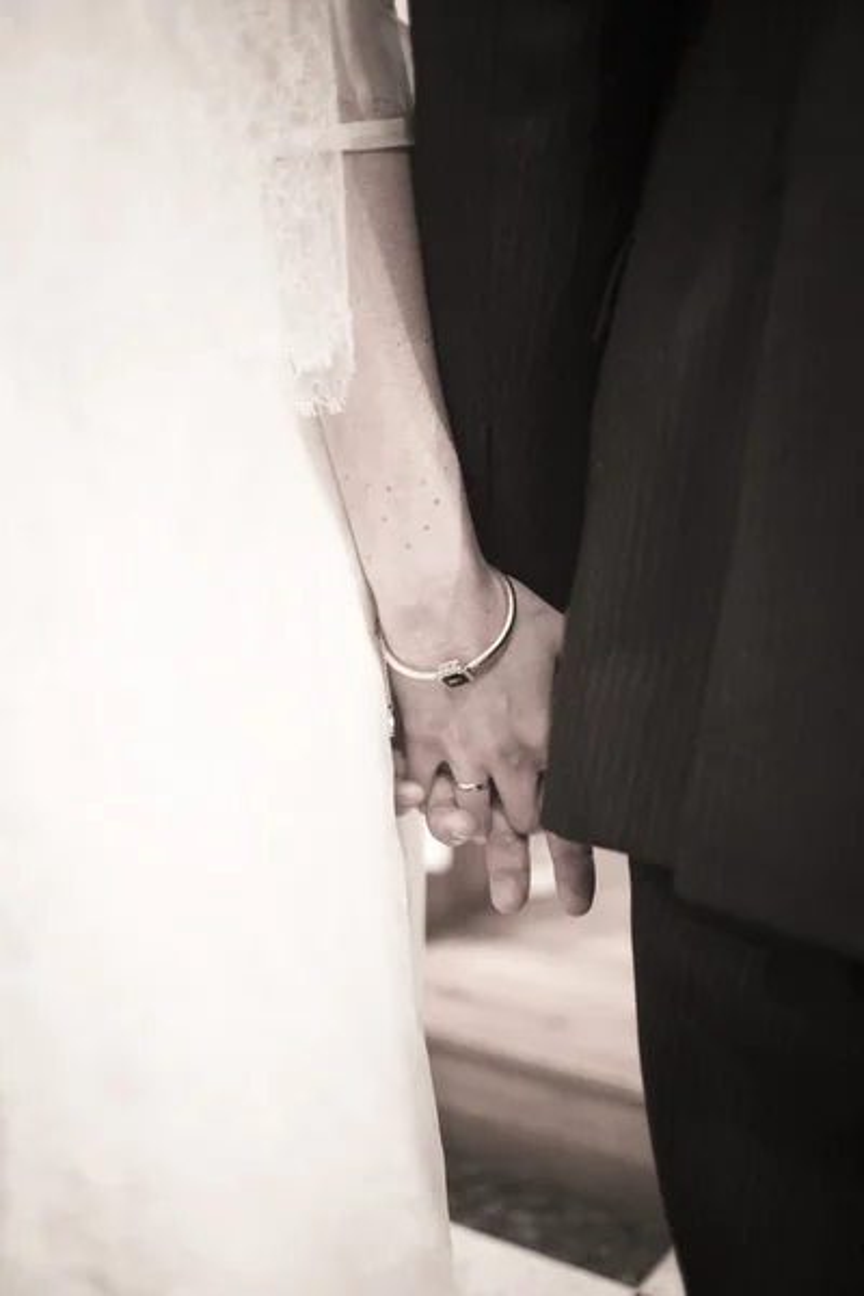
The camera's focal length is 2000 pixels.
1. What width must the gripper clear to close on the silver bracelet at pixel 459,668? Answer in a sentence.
I'd say 5.6 cm.
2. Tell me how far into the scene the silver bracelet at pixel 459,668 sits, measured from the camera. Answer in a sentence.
The silver bracelet at pixel 459,668 sits about 90.7 cm away.
